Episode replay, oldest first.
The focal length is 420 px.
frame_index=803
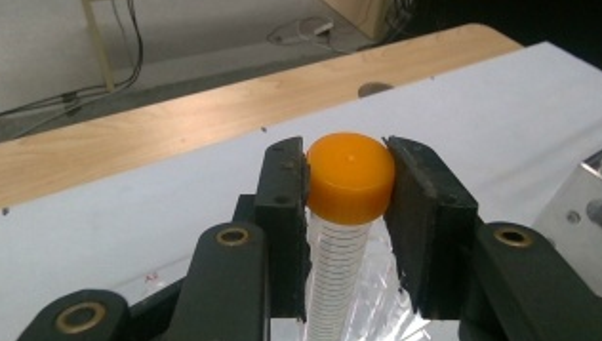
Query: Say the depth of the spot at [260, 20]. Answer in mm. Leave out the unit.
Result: 2031
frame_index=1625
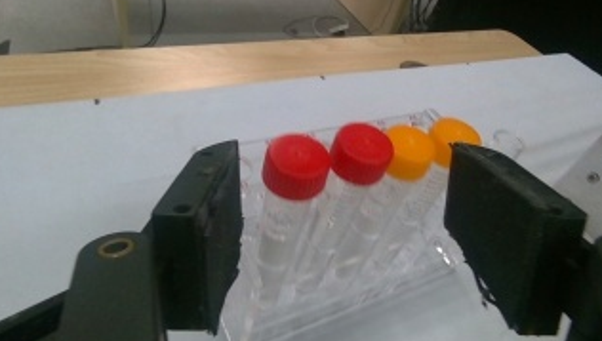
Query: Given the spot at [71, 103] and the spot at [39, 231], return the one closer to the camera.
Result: spot at [39, 231]
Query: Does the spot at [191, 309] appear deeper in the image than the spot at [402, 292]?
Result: no
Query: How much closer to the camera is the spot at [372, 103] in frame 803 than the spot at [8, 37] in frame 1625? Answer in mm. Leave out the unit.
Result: 1066
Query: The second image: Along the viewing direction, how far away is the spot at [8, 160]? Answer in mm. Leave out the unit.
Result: 260
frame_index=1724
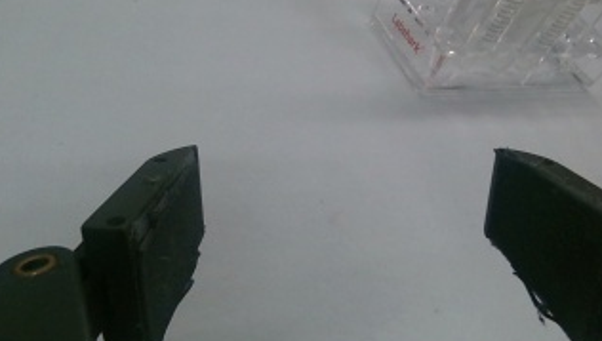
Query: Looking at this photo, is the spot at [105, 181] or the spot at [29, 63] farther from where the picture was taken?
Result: spot at [29, 63]
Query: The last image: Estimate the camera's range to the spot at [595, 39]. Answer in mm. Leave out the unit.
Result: 269
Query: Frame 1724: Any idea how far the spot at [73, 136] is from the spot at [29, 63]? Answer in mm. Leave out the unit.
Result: 55
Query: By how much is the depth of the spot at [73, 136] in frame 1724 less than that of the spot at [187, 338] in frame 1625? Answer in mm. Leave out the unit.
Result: 30
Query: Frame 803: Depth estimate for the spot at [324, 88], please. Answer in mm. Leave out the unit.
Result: 451
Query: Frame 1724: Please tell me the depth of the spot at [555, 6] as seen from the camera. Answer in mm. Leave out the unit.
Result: 233
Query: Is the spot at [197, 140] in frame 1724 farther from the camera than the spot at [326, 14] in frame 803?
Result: no
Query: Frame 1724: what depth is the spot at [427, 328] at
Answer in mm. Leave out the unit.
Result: 158
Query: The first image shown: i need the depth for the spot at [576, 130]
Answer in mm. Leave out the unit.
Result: 392
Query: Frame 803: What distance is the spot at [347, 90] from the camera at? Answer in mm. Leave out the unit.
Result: 452
